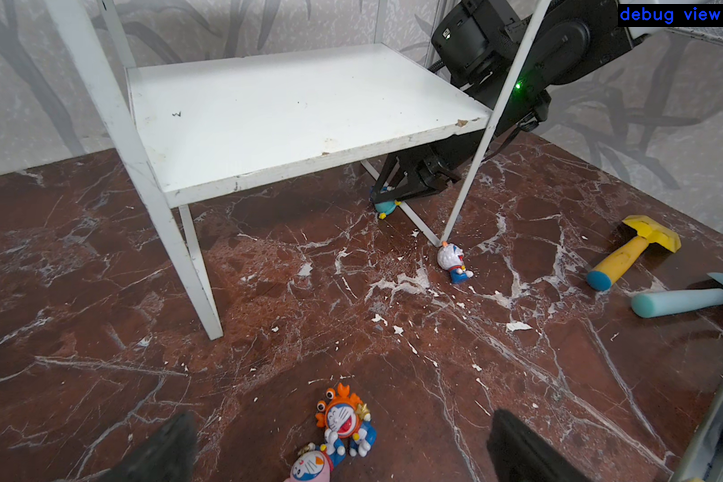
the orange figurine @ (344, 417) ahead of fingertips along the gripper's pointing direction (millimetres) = 97
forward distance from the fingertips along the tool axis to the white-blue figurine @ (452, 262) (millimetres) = 249
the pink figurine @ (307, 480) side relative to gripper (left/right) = left
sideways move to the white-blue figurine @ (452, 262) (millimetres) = right by 132
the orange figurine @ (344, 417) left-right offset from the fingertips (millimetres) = right by 4
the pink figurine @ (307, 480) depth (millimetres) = 210
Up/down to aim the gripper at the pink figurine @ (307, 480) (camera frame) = down
